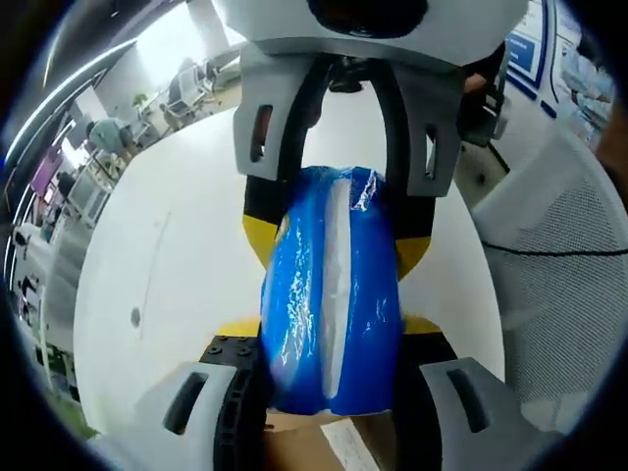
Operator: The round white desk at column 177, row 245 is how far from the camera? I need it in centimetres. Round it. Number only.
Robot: 31
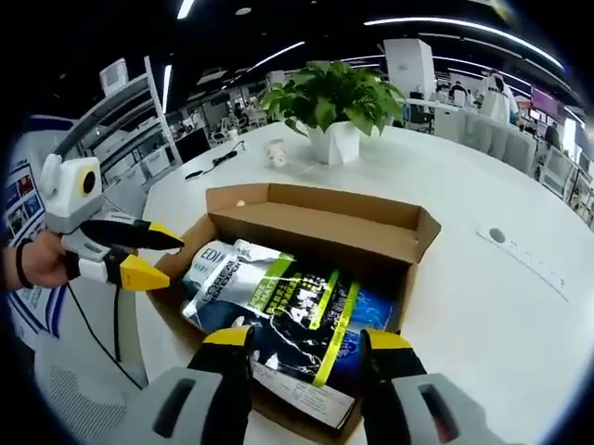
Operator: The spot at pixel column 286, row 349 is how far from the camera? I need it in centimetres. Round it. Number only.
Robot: 14
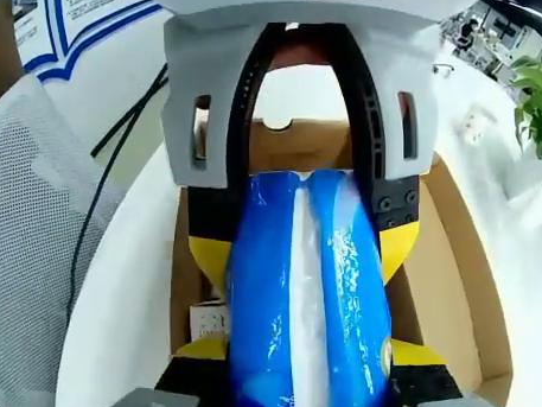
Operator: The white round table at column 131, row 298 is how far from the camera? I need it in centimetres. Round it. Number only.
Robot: 21
